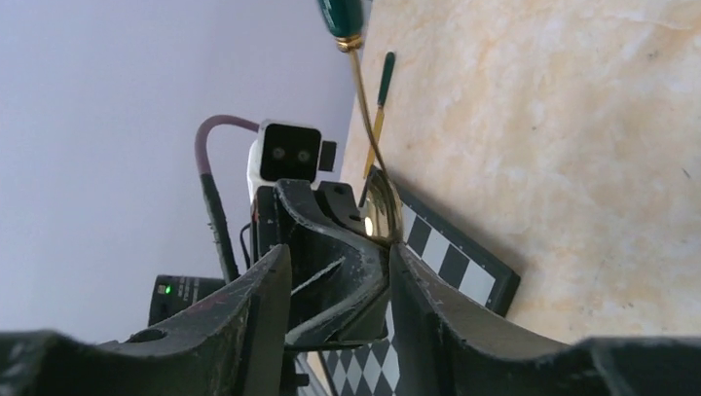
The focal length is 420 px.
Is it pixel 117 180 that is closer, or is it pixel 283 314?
pixel 283 314

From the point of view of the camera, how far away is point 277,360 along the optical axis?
0.104 m

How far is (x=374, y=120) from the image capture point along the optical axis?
676 mm

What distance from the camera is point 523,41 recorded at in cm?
38.6

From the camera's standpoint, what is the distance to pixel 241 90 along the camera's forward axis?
0.758 metres

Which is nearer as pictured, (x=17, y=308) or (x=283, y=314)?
(x=283, y=314)

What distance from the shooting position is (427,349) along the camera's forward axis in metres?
0.070

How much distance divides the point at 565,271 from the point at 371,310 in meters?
0.185

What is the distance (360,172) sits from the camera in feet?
2.277

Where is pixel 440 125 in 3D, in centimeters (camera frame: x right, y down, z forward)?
(10.6, -8.6, 49.3)

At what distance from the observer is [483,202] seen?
1.311 feet

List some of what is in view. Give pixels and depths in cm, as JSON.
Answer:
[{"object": "spoon bowl", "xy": [380, 213], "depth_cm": 17.4}]

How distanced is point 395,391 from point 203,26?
2.142ft

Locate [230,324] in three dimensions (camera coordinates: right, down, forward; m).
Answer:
(-0.023, 0.024, 0.080)

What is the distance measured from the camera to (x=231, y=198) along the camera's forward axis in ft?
2.504

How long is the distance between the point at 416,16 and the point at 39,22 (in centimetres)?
57.9

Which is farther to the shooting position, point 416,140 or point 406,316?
point 416,140

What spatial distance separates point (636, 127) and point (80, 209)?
75.1 centimetres
